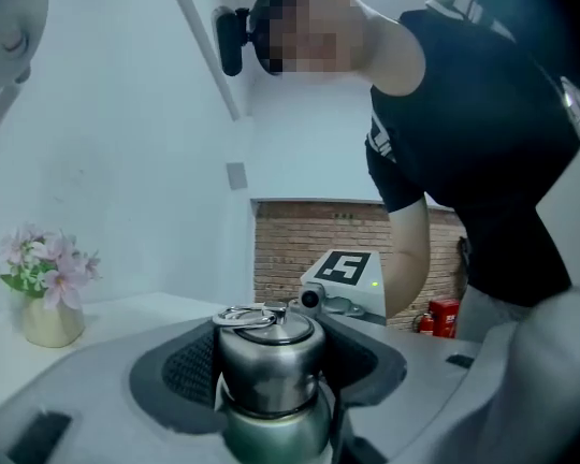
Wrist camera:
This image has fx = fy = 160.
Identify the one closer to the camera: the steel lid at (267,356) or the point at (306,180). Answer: The steel lid at (267,356).
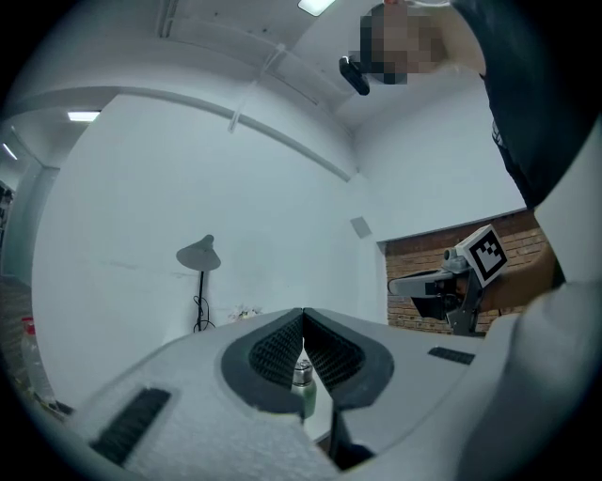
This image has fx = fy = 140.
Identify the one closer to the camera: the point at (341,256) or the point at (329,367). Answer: The point at (329,367).
